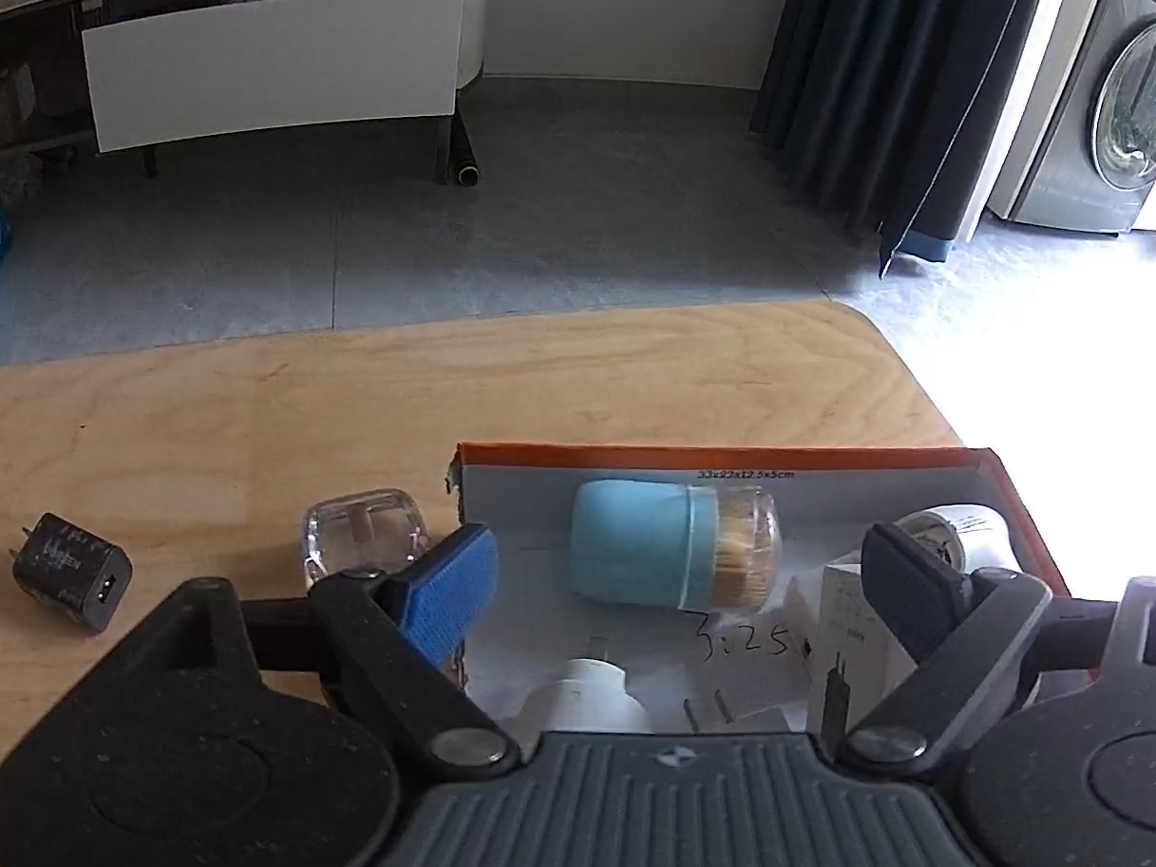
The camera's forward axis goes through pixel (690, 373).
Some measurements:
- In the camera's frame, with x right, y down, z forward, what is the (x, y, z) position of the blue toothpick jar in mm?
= (-3, 56, 225)
